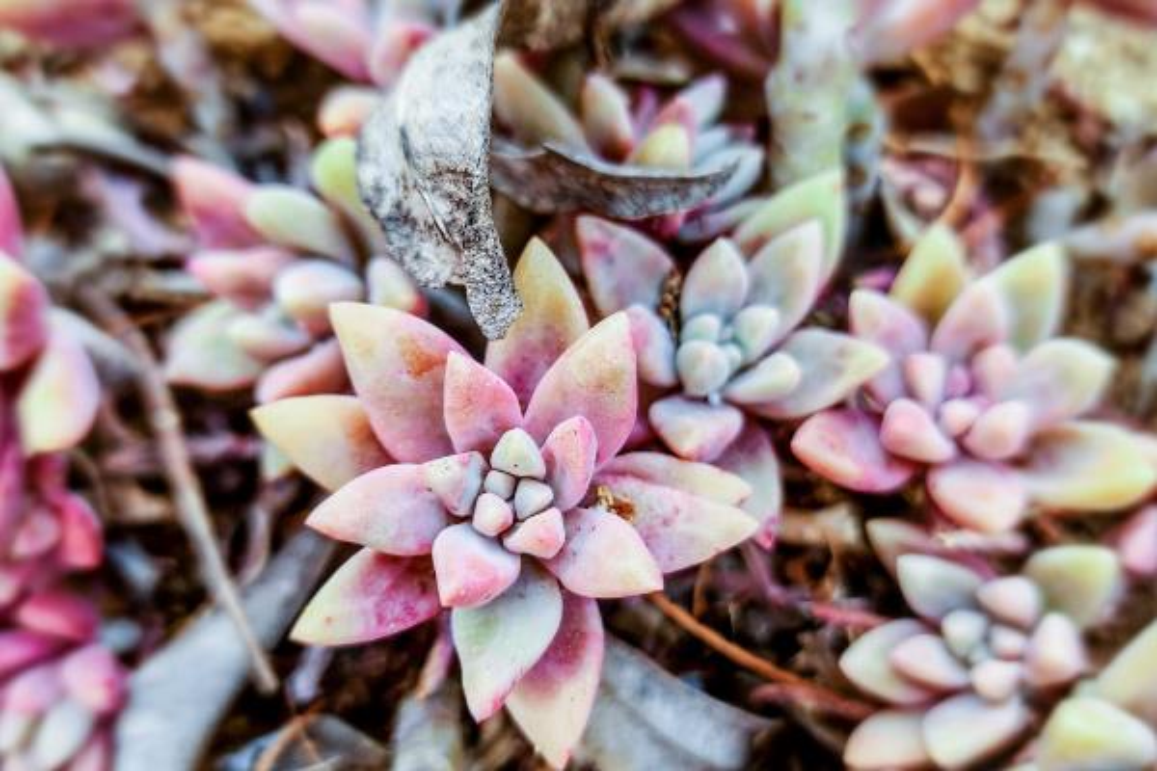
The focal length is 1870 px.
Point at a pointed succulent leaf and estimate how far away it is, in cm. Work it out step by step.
Position in the image: (506, 638)
Edge pixels: (467, 706), (546, 573)
Apparent size = √((546 − 467)² + (706 − 573)²) = 155 px
True size ≈ 2.4 cm
Depth = focal length × true size ÷ apparent size = 1870 × 2.4 ÷ 155 = 29.0 cm
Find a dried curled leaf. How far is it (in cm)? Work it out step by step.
Position in the image: (598, 184)
Edge pixels: (492, 174), (726, 184)
Apparent size = √((726 − 492)² + (184 − 174)²) = 234 px
True size ≈ 4.0 cm
Depth = focal length × true size ÷ apparent size = 1870 × 4.0 ÷ 234 = 32.0 cm
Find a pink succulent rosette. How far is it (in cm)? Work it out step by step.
Position in the image: (498, 496)
Edge pixels: (336, 307), (602, 650)
Apparent size = √((602 − 336)² + (650 − 307)²) = 434 px
True size ≈ 6.9 cm
Depth = focal length × true size ÷ apparent size = 1870 × 6.9 ÷ 434 = 29.7 cm
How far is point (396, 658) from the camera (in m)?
0.340
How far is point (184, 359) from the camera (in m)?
0.352
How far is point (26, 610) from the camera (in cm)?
34.2
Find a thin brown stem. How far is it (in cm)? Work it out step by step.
Position in the image: (184, 478)
Edge pixels: (103, 293), (269, 691)
Apparent size = √((269 − 103)² + (691 − 293)²) = 431 px
True size ≈ 8.3 cm
Depth = focal length × true size ÷ apparent size = 1870 × 8.3 ÷ 431 = 36.0 cm
